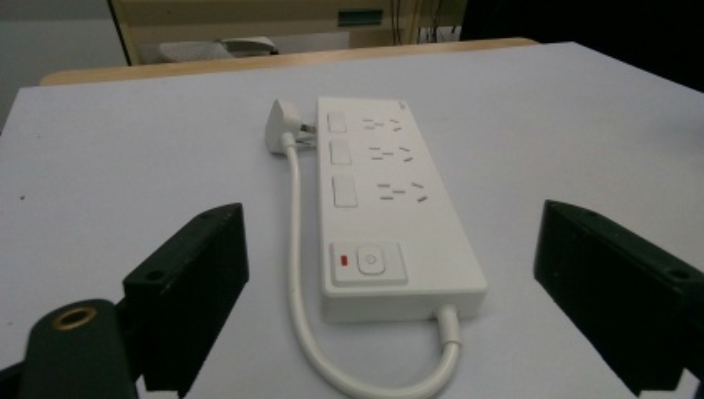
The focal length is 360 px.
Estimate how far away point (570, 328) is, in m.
0.195
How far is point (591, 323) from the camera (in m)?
0.081
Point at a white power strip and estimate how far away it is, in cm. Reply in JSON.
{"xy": [402, 270], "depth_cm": 18.3}
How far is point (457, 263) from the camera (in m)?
0.191
